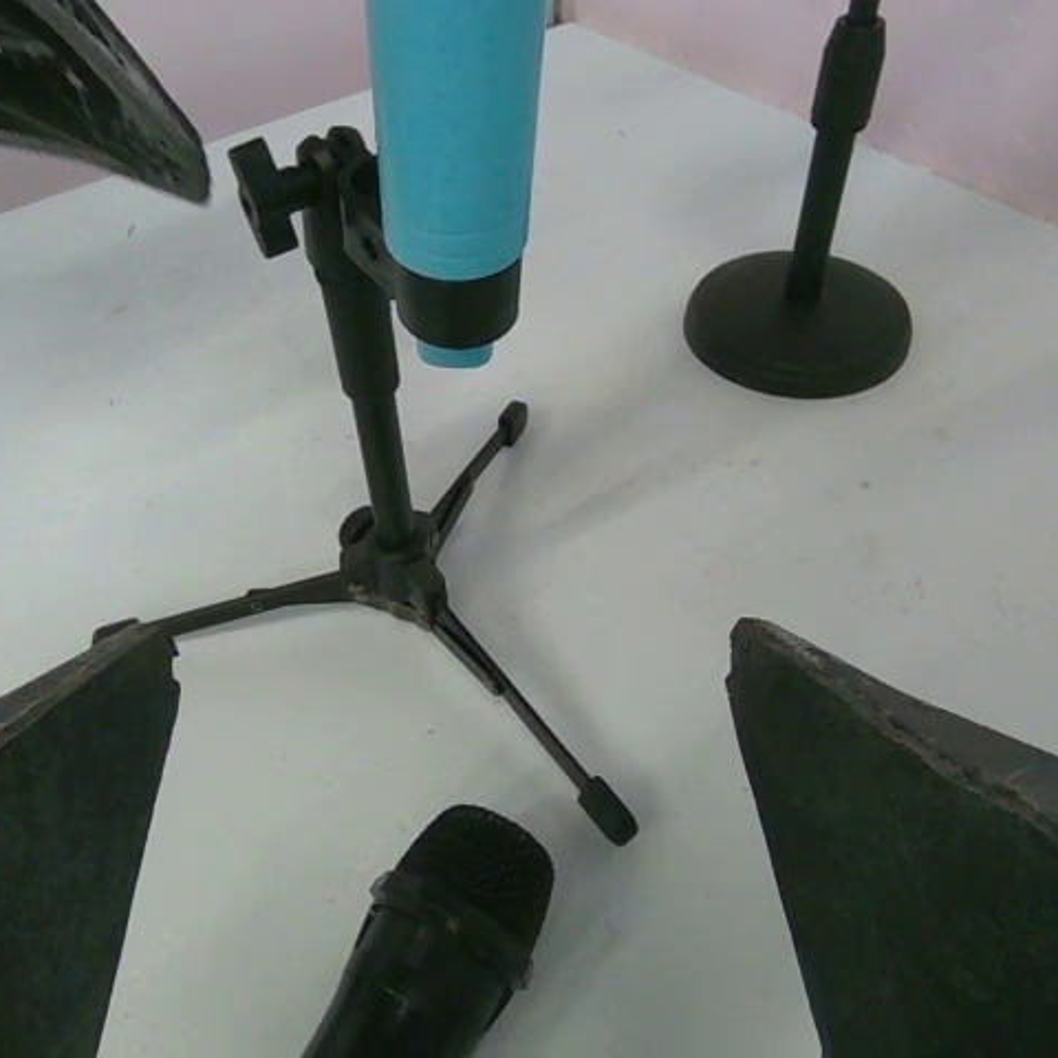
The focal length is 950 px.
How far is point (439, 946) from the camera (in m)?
0.25
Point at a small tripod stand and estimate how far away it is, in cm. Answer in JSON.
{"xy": [389, 578], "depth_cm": 35.0}
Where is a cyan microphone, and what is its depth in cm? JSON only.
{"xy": [455, 49], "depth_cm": 16.1}
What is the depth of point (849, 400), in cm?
44.7
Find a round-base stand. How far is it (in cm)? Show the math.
Position in the image: (799, 351)
Endpoints: (685, 311), (908, 340)
Size in the image = √((908 - 685)² + (340 - 311)²) = 225 px
True size ≈ 10.7 cm
Distance = focal length × true size / size in the image = 950 × 10.7 / 225 = 45.2 cm
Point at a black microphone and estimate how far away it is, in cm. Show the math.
Position in the image: (435, 970)
Endpoints: (366, 921), (523, 985)
Size in the image = √((523 - 366)² + (985 - 921)²) = 170 px
True size ≈ 4.5 cm
Distance = focal length × true size / size in the image = 950 × 4.5 / 170 = 25.1 cm
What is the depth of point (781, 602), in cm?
36.9
